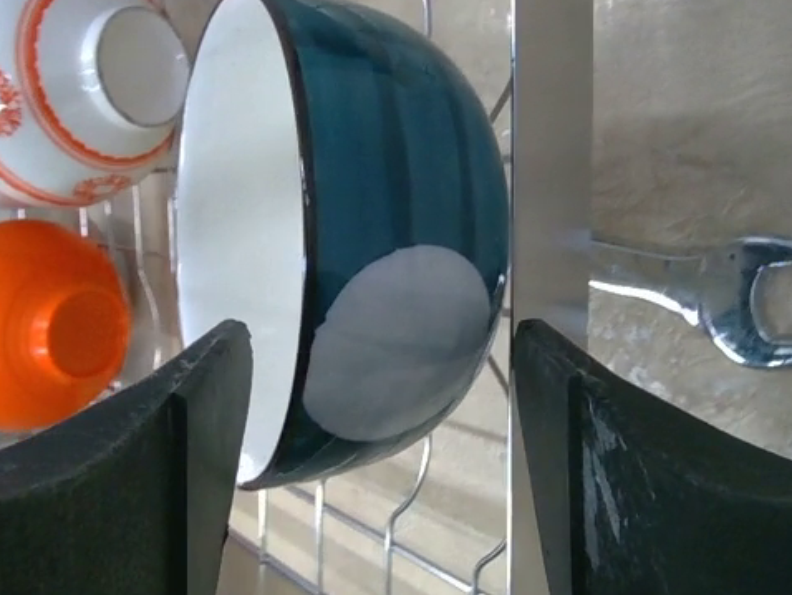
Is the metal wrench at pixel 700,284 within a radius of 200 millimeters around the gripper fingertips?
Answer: yes
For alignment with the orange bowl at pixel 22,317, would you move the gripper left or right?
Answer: left
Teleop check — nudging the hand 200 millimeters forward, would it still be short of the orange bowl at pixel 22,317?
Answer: no
